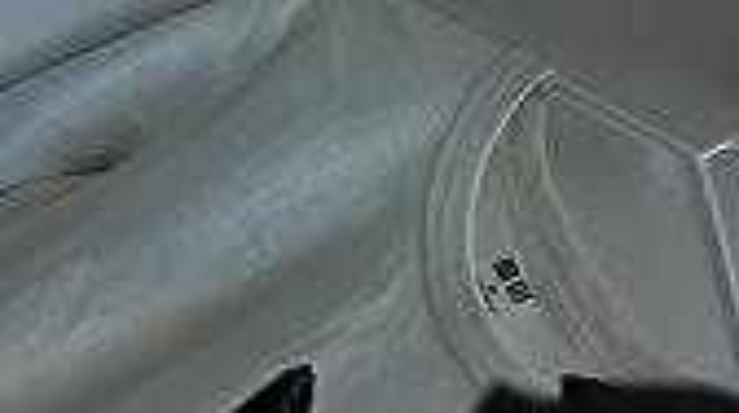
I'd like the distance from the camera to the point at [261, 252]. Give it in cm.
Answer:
About 23.3 cm
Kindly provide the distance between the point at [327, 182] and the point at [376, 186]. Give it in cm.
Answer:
About 2.9 cm
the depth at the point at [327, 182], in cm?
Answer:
About 23.2 cm
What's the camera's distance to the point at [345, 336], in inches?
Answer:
About 8.4 in
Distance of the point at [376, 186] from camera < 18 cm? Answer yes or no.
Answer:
No
